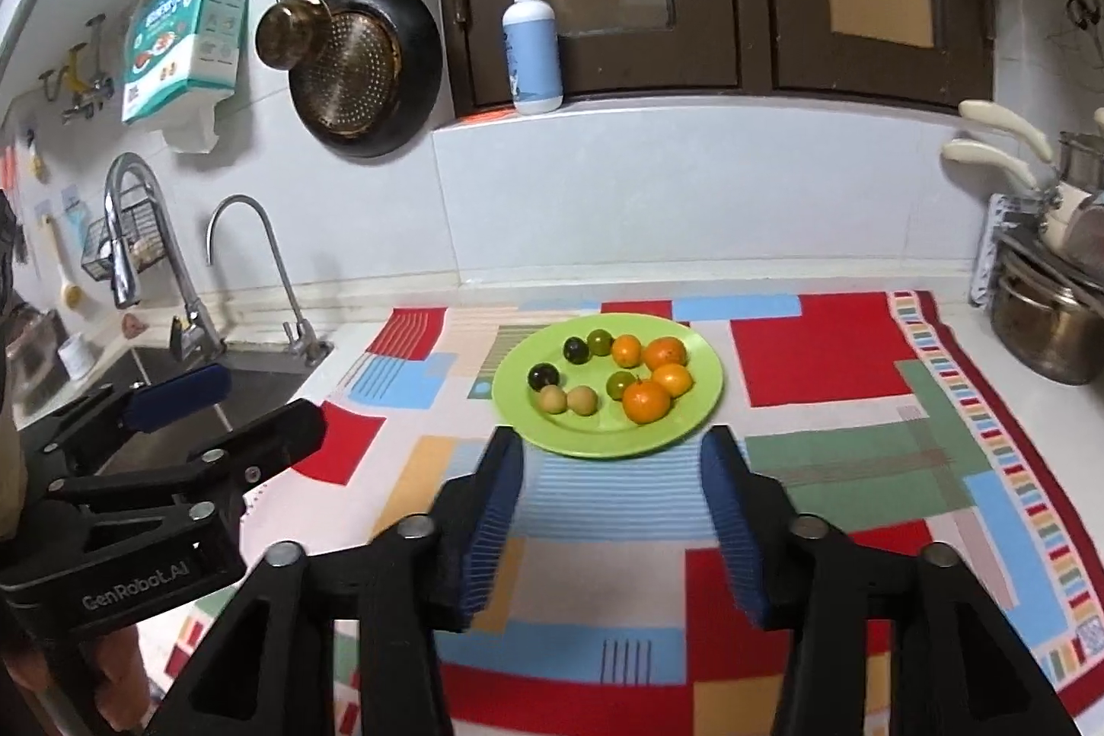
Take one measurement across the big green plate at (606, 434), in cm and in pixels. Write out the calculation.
Actual size ~ 21.6 cm
Edges: (491, 392), (723, 380)
Size in the image = sqrt((723 - 491)**2 + (392 - 380)**2) = 232 px
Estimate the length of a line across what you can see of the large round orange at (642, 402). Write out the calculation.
Actual size ~ 3.9 cm
Edges: (624, 412), (666, 391)
Size in the image = sqrt((666 - 624)**2 + (412 - 391)**2) = 47 px
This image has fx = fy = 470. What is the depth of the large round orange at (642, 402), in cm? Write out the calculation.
Distance from the camera = focal length * actual size / size in the image = 470 * 3.9 / 47 = 39.0 cm
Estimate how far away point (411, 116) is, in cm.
46.6
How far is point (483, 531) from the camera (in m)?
0.083
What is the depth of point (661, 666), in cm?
21.4
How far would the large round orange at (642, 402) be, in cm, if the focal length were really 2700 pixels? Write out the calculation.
Distance from the camera = focal length * actual size / size in the image = 2700 * 3.9 / 47 = 224.0 cm
